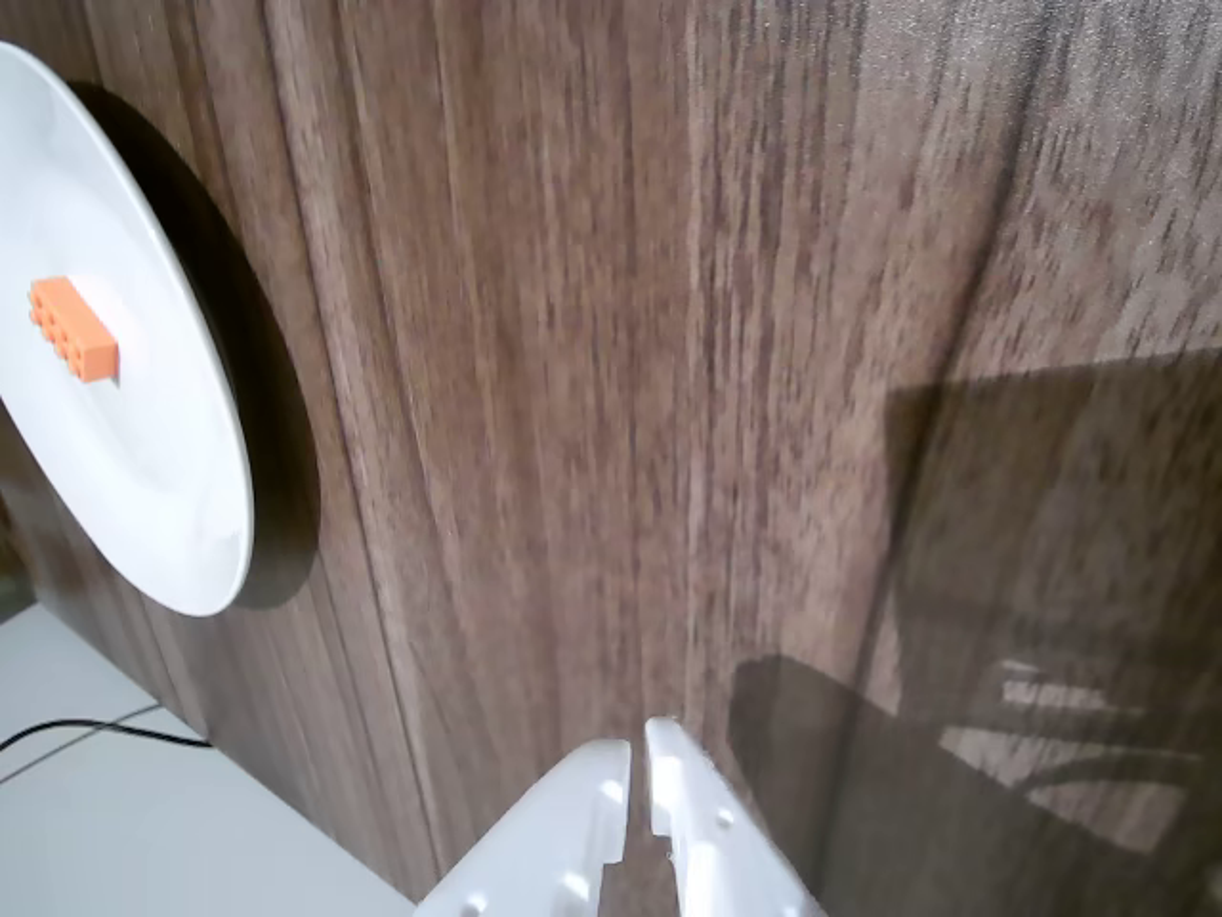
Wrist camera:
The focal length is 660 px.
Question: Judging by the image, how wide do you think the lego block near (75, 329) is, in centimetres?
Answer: 1.7cm

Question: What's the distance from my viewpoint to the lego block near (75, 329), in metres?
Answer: 0.213m

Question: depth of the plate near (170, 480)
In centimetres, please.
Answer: 23.2cm

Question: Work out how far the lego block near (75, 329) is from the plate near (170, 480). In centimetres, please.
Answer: 5.5cm

